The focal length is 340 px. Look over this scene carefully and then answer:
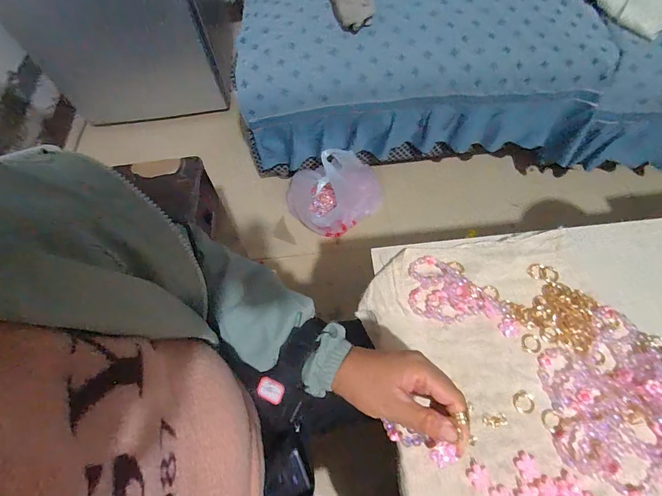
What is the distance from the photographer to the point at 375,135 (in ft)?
3.12

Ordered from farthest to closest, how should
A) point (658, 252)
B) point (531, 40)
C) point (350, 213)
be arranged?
point (350, 213) > point (531, 40) > point (658, 252)

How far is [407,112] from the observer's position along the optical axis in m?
0.87

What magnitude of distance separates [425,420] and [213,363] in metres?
0.19

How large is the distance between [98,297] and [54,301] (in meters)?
0.02

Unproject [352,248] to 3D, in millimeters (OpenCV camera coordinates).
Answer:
(68, 2, 1071)

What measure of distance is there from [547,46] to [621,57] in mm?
186

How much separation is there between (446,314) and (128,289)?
1.195ft

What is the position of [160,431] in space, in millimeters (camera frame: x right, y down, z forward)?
(-106, 114, 213)

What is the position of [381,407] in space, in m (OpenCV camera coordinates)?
(0.046, 0.145, 0.313)

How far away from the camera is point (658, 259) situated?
18.61 inches

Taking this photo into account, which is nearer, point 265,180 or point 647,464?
point 647,464

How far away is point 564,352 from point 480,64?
0.68 metres

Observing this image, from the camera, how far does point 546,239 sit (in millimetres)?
479

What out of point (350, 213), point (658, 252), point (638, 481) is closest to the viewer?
point (638, 481)

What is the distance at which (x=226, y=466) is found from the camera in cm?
25.5

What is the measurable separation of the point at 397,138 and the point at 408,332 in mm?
671

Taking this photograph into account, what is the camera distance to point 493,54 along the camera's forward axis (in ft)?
2.61

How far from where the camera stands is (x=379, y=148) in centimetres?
100.6

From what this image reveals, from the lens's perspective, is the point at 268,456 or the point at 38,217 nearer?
the point at 38,217

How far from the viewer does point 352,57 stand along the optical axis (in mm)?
783

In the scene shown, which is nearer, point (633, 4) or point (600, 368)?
point (600, 368)

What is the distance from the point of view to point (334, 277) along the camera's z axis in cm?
106.0
